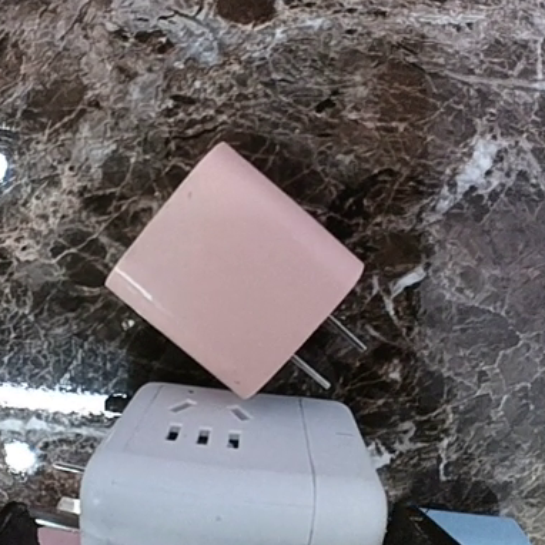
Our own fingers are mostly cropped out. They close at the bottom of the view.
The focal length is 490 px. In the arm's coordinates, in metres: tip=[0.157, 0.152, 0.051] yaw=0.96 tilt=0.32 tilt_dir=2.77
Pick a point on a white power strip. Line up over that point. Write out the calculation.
White power strip: at (234, 514)
Spot straight below the gripper: (212, 534)
Offset right in the image ~ 0.005 m
Offset up in the image ~ 0.014 m
Image right, in the arm's axes = (cos(yaw), sin(yaw)) = (cos(0.96), sin(0.96)) = (0.574, 0.819)
Image up, in the arm's axes = (-sin(yaw), cos(yaw)) = (-0.819, 0.574)
Move = offset right * image right + offset up * image up = 0.005 * (0.574, 0.819) + 0.014 * (-0.819, 0.574) = (-0.009, 0.012) m
Goal = tip + move = (0.157, 0.152) + (-0.009, 0.012) = (0.148, 0.164) m
Length of the move = sqrt((-0.009)**2 + 0.012**2) = 0.015 m
Already lined up (within 0.02 m)? 0.015 < 0.02, so yes
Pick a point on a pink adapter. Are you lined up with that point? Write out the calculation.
Pink adapter: at (231, 271)
Spot straight below the gripper: (212, 534)
Offset right in the image ~ 0.004 m
Offset up in the image ~ 0.054 m
Image right, in the arm's axes = (cos(yaw), sin(yaw)) = (cos(0.96), sin(0.96)) = (0.574, 0.819)
Image up, in the arm's axes = (-sin(yaw), cos(yaw)) = (-0.819, 0.574)
Move = offset right * image right + offset up * image up = 0.004 * (0.574, 0.819) + 0.054 * (-0.819, 0.574) = (-0.042, 0.034) m
Goal = tip + move = (0.157, 0.152) + (-0.042, 0.034) = (0.115, 0.186) m
Length of the move = sqrt((-0.042)**2 + 0.034**2) = 0.054 m
Lined up (within 0.02 m)? 0.054 >= 0.02, so no
